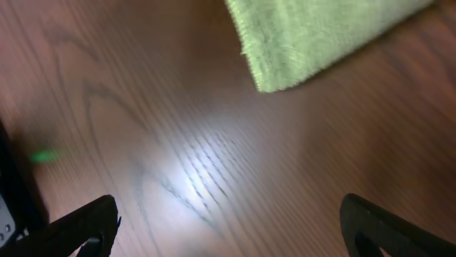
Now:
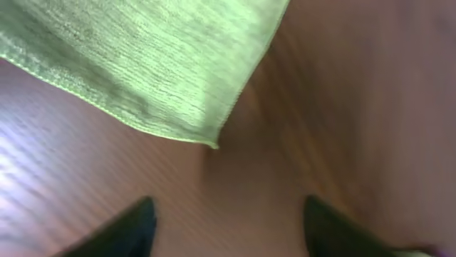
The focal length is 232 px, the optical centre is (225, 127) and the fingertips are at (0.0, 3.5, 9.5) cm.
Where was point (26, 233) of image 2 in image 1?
[216, 221]
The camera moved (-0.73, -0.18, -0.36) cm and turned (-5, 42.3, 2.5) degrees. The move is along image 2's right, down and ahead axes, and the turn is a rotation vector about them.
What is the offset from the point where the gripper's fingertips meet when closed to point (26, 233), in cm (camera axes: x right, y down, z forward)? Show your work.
In image 1: (216, 221)
Lens distortion: small, but there's too little parallax to triangulate reliably
Estimated depth ≈ 15.2 cm
Right of the camera ≈ -13.2 cm
Down from the camera ≈ 7.0 cm
From the fingertips = (right, down, depth) - fingertips = (-13.2, 7.0, 15.2) - (0.0, 3.5, 9.5) = (-13.2, 3.5, 5.7) cm
Would closing now pinch that exact spot? no
